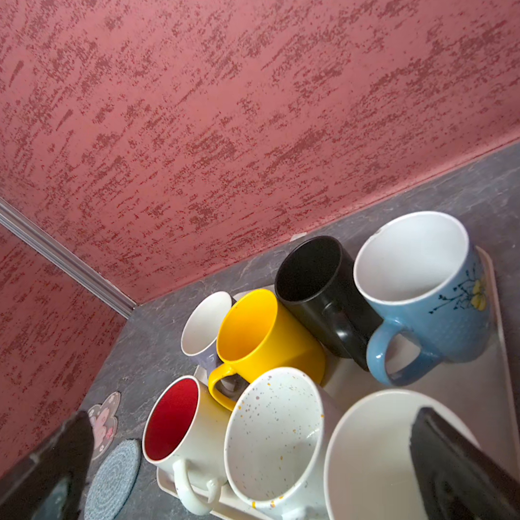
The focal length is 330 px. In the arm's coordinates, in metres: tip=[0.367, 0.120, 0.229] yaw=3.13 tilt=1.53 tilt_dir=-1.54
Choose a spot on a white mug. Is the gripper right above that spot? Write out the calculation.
White mug: at (200, 424)
Going straight down, the gripper lands: below the picture
Offset right in the picture ~ -0.172 m
Offset up in the picture ~ 0.137 m
Picture right, in the arm's axes = (cos(yaw), sin(yaw)) = (cos(3.13), sin(3.13)) = (-1.000, 0.012)
Picture up, in the arm's axes = (-sin(yaw), cos(yaw)) = (-0.012, -1.000)
Move = offset right * picture right + offset up * picture up = -0.172 * (-1.000, 0.012) + 0.137 * (-0.012, -1.000) = (0.170, -0.139) m
Goal = tip + move = (0.367, 0.120) + (0.170, -0.139) = (0.537, -0.019) m
Length of the move = sqrt(0.170**2 + (-0.139)**2) = 0.220 m
Lined up (within 0.02 m)? 0.220 >= 0.02, so no
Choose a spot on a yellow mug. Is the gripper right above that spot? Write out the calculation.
Yellow mug: at (264, 342)
Going straight down, the gripper lands: below the picture
Offset right in the picture ~ -0.070 m
Offset up in the picture ~ 0.157 m
Picture right, in the arm's axes = (cos(yaw), sin(yaw)) = (cos(3.13), sin(3.13)) = (-1.000, 0.012)
Picture up, in the arm's axes = (-sin(yaw), cos(yaw)) = (-0.012, -1.000)
Move = offset right * picture right + offset up * picture up = -0.070 * (-1.000, 0.012) + 0.157 * (-0.012, -1.000) = (0.068, -0.158) m
Goal = tip + move = (0.367, 0.120) + (0.068, -0.158) = (0.435, -0.038) m
Length of the move = sqrt(0.068**2 + (-0.158)**2) = 0.172 m
Lined up (within 0.02 m)? 0.172 >= 0.02, so no
